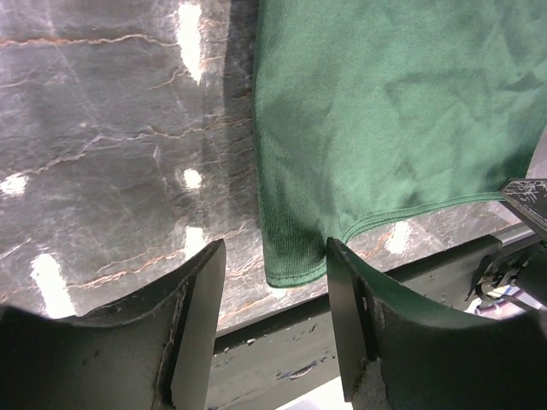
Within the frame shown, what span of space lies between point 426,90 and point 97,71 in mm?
153

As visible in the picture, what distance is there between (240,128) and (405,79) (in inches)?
3.44

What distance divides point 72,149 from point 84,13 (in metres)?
0.042

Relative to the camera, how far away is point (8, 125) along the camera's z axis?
99mm

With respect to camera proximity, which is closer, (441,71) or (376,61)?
(376,61)

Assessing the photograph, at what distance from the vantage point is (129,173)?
12.5 centimetres

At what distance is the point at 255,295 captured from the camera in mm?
203

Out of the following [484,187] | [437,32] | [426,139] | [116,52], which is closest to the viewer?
[116,52]

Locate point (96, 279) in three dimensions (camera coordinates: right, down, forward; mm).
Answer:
(-78, 31, 142)

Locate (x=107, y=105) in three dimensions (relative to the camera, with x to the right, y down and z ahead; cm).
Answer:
(-5.6, -3.3, 10.9)

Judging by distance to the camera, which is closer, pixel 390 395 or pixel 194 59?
pixel 390 395

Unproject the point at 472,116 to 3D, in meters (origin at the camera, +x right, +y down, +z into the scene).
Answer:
(0.120, -0.056, 0.205)

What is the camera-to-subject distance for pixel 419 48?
15.7 cm

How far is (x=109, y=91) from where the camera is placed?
0.351ft

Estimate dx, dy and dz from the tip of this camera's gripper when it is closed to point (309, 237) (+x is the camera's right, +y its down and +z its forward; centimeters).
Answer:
(1.7, -0.3, 1.2)

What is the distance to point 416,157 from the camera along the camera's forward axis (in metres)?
0.199

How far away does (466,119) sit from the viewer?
20.4cm

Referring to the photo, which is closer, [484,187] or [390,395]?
[390,395]

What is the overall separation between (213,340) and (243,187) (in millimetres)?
67

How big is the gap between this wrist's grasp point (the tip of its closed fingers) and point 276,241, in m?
0.004

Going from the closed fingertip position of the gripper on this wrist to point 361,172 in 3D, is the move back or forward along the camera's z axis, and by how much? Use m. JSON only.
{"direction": "forward", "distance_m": 0.032}

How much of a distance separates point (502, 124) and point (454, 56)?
86 mm

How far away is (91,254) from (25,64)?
7.3cm

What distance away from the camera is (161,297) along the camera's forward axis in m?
0.084

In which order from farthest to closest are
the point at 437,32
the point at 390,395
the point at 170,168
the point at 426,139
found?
1. the point at 426,139
2. the point at 437,32
3. the point at 170,168
4. the point at 390,395

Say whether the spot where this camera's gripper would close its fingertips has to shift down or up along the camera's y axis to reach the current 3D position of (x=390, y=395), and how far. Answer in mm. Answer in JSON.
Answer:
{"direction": "down", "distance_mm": 20}

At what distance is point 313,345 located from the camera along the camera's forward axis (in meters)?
0.272
